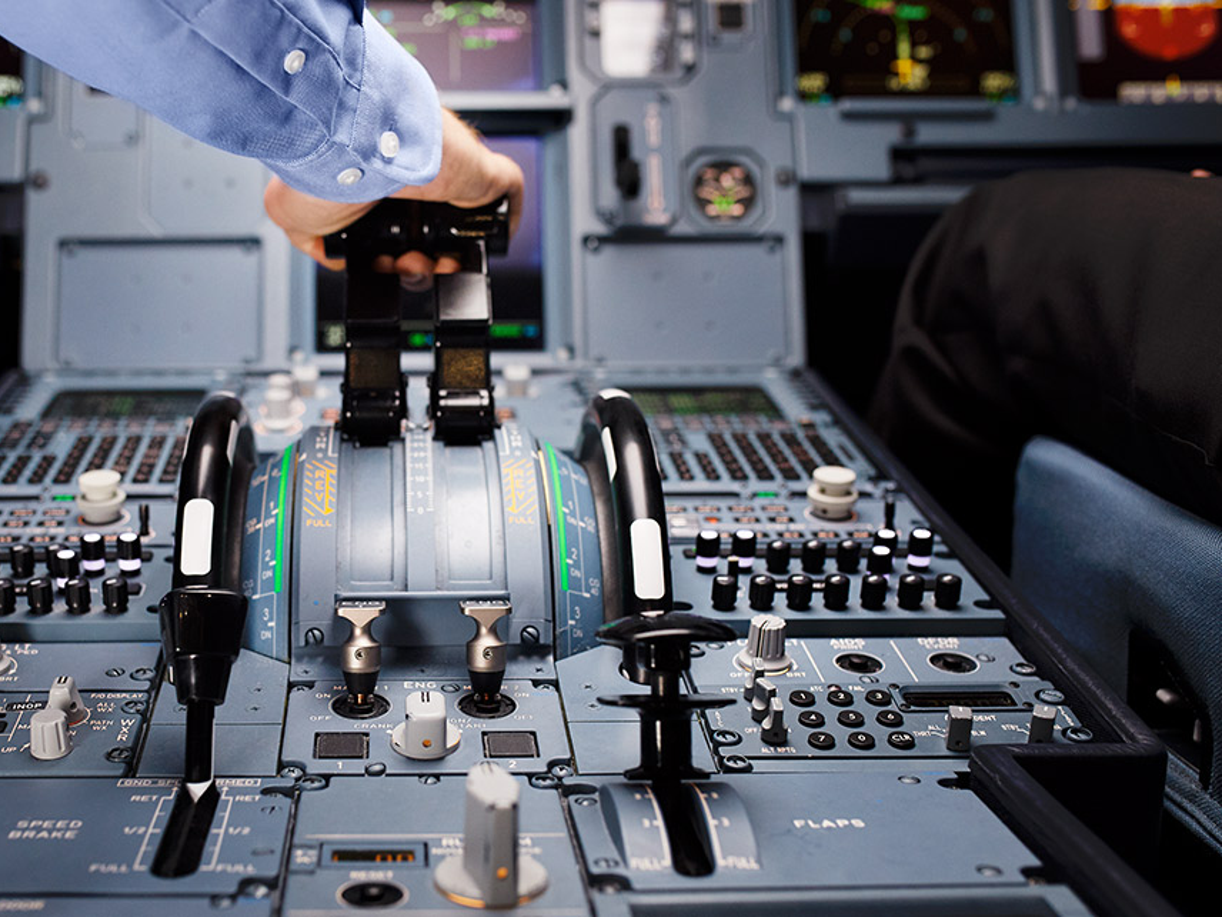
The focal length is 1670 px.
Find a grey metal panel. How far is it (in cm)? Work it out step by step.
Position in the image: (687, 302)
Edge pixels: (584, 294), (783, 303)
Size in pixels = √((783 - 584)² + (303 - 294)²) = 199 px
Real size ≈ 14.4 cm
Depth = focal length × real size / size in pixels = 1670 × 14.4 / 199 = 120.8 cm
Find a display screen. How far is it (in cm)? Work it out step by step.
Position in the image: (500, 269)
Edge pixels: (324, 350), (543, 234)
Size in pixels = √((543 - 324)² + (350 - 234)²) = 248 px
Real size ≈ 18.1 cm
Depth = focal length × real size / size in pixels = 1670 × 18.1 / 248 = 121.9 cm
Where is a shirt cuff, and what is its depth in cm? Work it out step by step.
Position in the image: (374, 129)
Edge pixels: (331, 199), (417, 60)
Size in pixels = √((417 - 331)² + (199 - 60)²) = 163 px
Real size ≈ 7.3 cm
Depth = focal length × real size / size in pixels = 1670 × 7.3 / 163 = 74.8 cm
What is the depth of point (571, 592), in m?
0.809
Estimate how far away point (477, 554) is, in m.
0.806
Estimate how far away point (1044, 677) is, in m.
0.798
